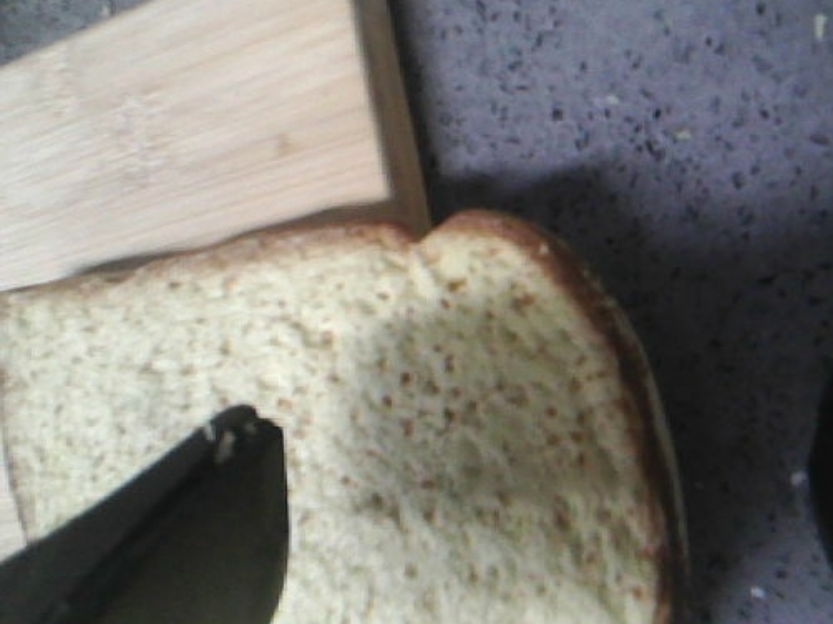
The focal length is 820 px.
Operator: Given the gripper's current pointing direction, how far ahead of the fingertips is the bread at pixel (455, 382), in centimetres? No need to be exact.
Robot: 2 centimetres
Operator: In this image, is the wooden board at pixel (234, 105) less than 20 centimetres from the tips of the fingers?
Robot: Yes
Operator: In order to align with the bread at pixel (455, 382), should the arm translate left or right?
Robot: Left
